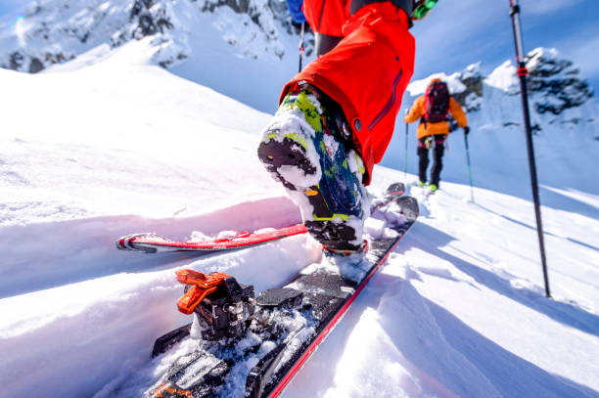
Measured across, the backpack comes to 0.3 meters.
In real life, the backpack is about 0.5 meters long.
